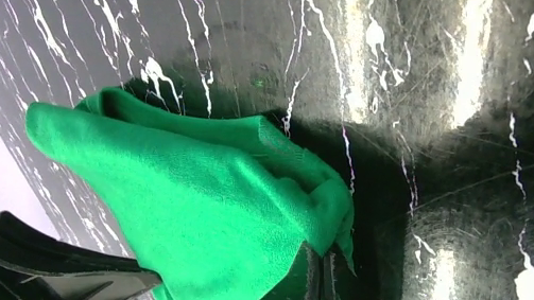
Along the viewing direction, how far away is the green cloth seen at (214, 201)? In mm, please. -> 172
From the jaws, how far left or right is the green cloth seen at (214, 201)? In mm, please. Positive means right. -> -44
